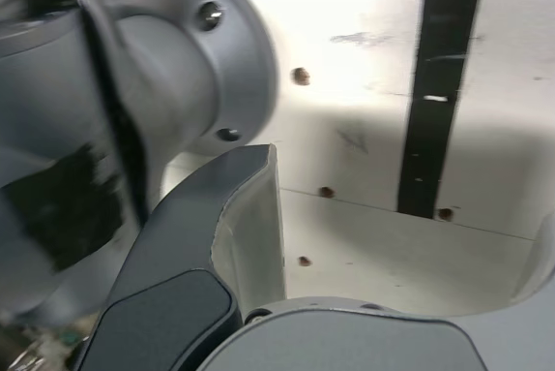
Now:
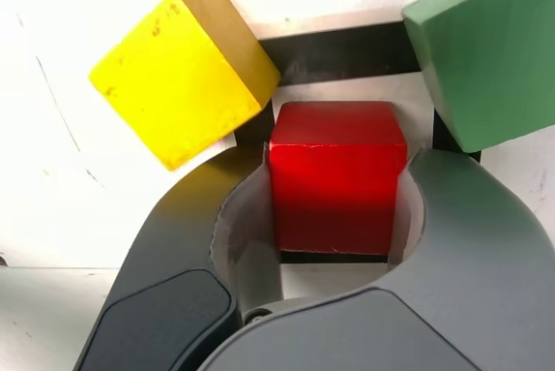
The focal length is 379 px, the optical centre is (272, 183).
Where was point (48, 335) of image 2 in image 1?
[425, 293]
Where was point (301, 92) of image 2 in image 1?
out of view
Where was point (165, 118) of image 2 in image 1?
out of view
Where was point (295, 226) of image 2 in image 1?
out of view
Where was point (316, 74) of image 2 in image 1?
out of view
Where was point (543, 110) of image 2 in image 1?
out of view
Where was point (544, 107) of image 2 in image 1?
out of view
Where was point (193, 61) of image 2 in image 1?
out of view
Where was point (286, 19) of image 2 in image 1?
out of view
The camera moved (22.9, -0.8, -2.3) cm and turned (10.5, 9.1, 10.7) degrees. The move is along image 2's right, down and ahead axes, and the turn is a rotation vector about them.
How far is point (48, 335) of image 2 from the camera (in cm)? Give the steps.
Same point in image 1: (425, 293)
Lens distortion: small
With the camera's turn undone = (425, 293) rotated by (-10.5, -9.1, -10.7) degrees = (390, 338)
Parallax in x = 390 - 48 = 342 px
Pixels from centre = 390 - 272 = 118 px
Depth = (focal length · move right - pixels from centre · move ahead) / parallax = (379 · 22.9 - 118 · (-2.3)) / 342 = (8679.1 - (-271.4)) / 342 = 8950.5 / 342 = 26.2 cm
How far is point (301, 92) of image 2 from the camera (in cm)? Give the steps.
Same point in image 1: out of view, so can't triangulate
Depth ≈ 14.7 cm
